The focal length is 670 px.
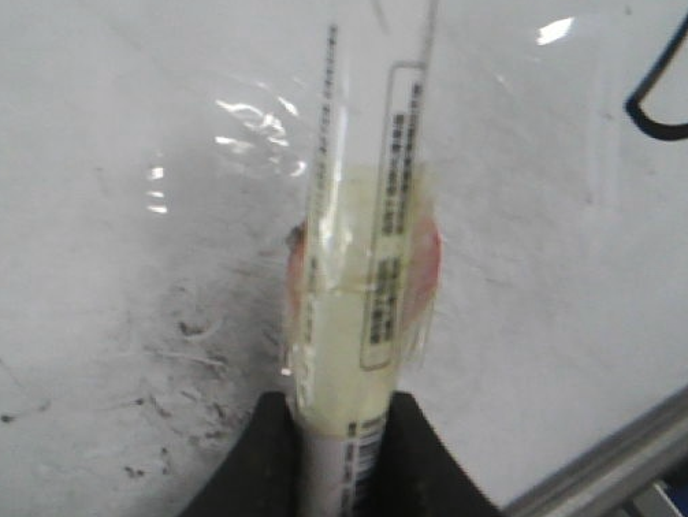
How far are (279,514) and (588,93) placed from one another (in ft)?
0.514

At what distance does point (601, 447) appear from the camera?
8.24 inches

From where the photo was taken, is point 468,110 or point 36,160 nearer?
point 36,160

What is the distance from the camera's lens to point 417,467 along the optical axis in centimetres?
8.9

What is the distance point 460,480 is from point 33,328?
0.296 ft

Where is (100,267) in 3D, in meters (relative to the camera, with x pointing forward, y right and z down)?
(0.137, -0.049, 0.002)

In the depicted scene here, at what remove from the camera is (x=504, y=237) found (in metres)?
0.184

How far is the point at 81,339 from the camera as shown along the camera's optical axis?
13.7 centimetres

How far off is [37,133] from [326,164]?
0.066 meters

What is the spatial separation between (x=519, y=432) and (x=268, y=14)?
0.431 feet

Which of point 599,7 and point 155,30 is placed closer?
point 155,30

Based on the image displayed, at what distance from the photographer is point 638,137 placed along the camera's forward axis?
0.201 m

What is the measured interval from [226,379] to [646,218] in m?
0.136

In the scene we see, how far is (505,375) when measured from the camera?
0.190 meters

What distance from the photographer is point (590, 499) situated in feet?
0.674

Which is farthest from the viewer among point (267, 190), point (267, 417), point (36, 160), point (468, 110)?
point (468, 110)

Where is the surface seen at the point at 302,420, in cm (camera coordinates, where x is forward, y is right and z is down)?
(10.6, -0.6, 2.5)

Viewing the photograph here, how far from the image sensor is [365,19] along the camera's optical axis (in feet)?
0.293

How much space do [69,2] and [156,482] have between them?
0.100 metres

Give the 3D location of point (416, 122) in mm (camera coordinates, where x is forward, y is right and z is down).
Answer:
(92, 10, -19)

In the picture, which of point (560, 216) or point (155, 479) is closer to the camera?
point (155, 479)

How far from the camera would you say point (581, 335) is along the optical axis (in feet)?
0.660

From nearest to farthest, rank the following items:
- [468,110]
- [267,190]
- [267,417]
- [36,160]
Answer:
[267,417] < [36,160] < [267,190] < [468,110]
